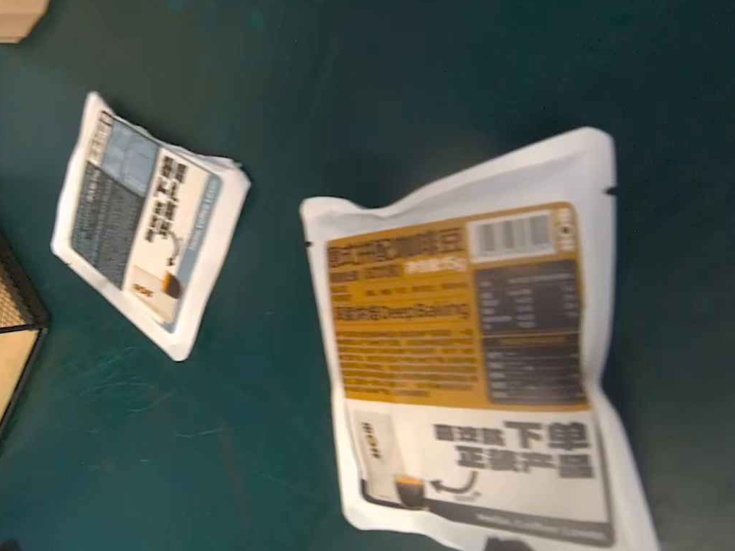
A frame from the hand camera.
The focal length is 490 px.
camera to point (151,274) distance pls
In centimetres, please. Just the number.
23.3
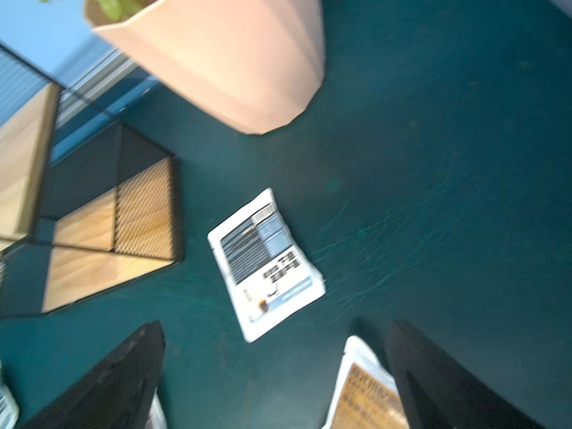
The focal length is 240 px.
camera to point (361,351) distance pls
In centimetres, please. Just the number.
21.1
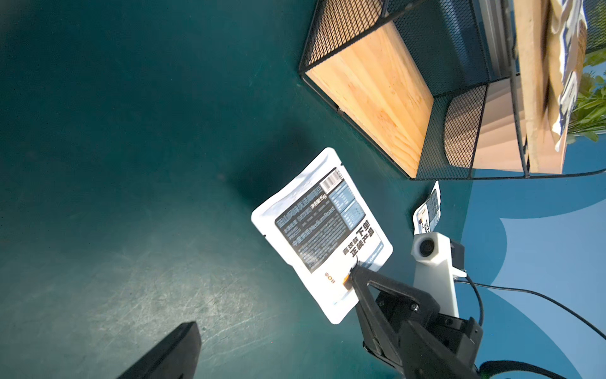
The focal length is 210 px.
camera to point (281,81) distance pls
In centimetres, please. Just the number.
21.2
